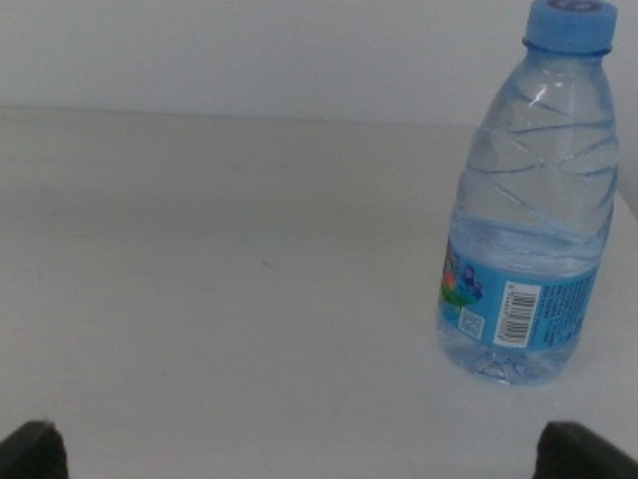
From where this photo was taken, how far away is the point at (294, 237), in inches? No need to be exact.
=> About 19 inches.
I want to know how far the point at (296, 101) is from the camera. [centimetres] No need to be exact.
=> Roughly 63 centimetres from the viewpoint.
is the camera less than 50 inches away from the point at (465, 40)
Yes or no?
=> Yes
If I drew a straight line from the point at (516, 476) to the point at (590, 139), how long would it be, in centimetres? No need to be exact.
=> Looks like 14 centimetres.
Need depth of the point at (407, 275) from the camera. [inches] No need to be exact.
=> Depth: 18 inches.
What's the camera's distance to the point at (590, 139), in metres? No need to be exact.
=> 0.32 metres or so.
